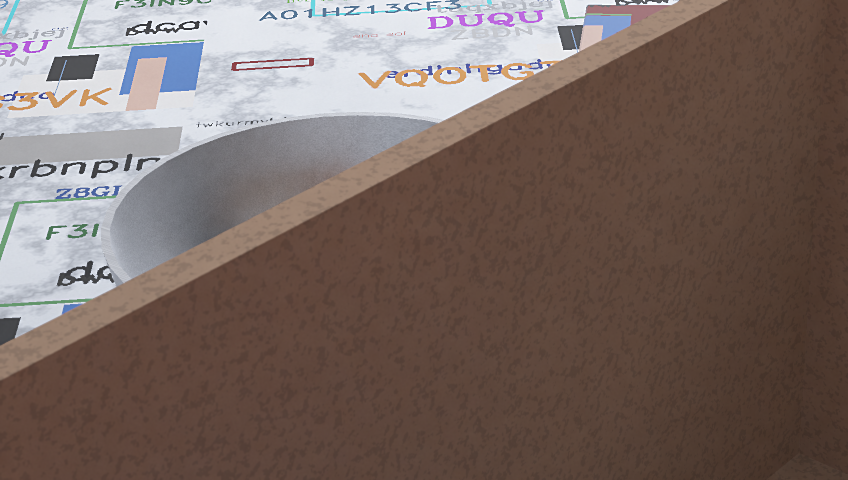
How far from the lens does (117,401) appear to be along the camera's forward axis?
0.341 metres

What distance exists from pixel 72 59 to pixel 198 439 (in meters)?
0.548

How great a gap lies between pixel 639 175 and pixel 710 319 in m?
0.067

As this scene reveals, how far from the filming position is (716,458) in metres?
0.527

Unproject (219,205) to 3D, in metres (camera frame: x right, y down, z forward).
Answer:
(-0.075, -0.013, 0.659)

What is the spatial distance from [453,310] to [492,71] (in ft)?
1.451

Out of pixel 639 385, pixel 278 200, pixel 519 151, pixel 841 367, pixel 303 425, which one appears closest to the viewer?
pixel 303 425

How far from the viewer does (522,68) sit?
843 mm

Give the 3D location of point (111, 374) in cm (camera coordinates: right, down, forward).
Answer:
(-5.8, 2.5, 33.8)

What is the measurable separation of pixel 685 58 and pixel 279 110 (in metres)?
0.389

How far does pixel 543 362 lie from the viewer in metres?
0.444

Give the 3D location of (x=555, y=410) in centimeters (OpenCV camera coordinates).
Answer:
(3.3, 4.3, 45.5)

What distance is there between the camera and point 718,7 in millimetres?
454

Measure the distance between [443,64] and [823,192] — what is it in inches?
13.97

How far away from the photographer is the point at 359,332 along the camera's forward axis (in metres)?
0.388

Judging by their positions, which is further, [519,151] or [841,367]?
[841,367]

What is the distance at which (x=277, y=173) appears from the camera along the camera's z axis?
668mm

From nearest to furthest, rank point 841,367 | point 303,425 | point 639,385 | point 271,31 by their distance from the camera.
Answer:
point 303,425 < point 639,385 < point 841,367 < point 271,31

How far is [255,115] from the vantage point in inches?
31.97

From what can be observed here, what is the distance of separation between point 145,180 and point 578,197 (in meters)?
0.239

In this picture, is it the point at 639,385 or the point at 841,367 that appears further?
the point at 841,367

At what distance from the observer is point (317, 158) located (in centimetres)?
67.1

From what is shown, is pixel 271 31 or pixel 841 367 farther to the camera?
pixel 271 31
